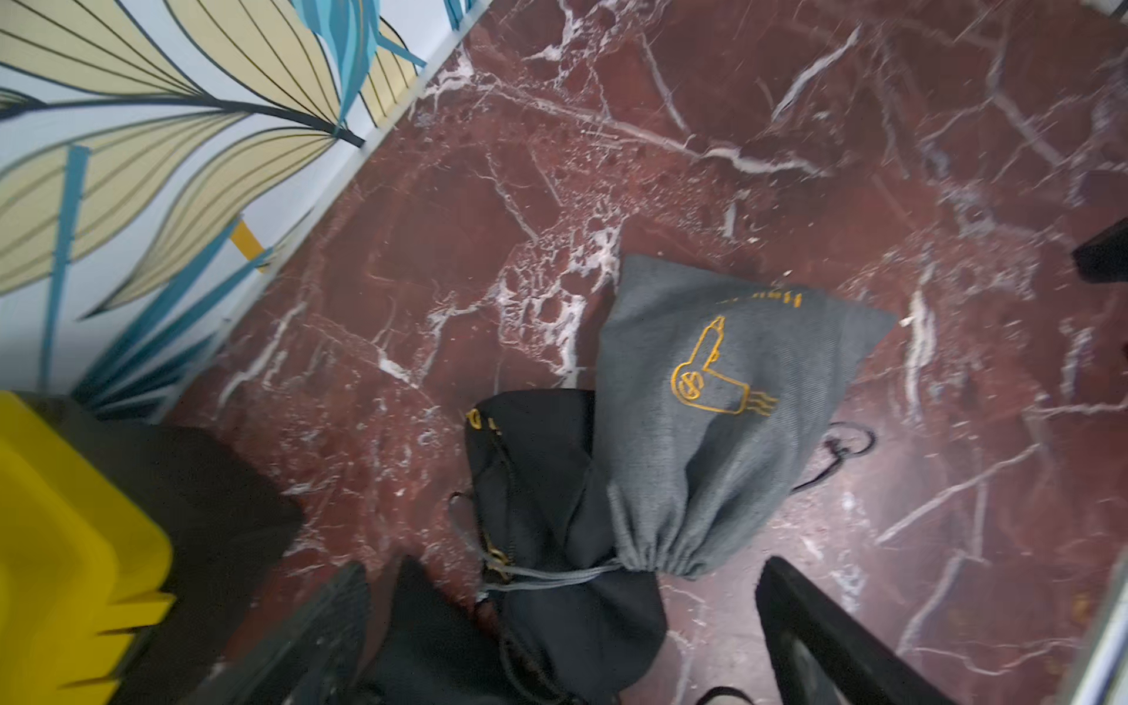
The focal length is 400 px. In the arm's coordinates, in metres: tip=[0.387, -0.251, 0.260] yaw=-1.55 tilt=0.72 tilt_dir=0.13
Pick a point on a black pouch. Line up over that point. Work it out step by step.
Black pouch: pixel (537, 489)
Going straight down, the gripper lands at: (585, 510)
Gap right in the picture ≈ -0.028 m
Gap up in the picture ≈ 0.010 m
Picture right, in the arm's axes = (cos(yaw), sin(yaw)) = (cos(-1.55), sin(-1.55)) = (0.021, -1.000)
Picture up, in the arm's axes = (-sin(yaw), cos(yaw)) = (1.000, 0.021)
Move = gap right · picture right + gap up · picture up = -0.028 · (0.021, -1.000) + 0.010 · (1.000, 0.021) = (0.009, 0.028) m
Target = tip + move = (0.387, -0.251) + (0.009, 0.028) = (0.396, -0.223) m
Length of the move = √(0.009² + 0.028²) = 0.029 m
Lined up already (within 0.02 m)? 0.029 ≥ 0.02, so no
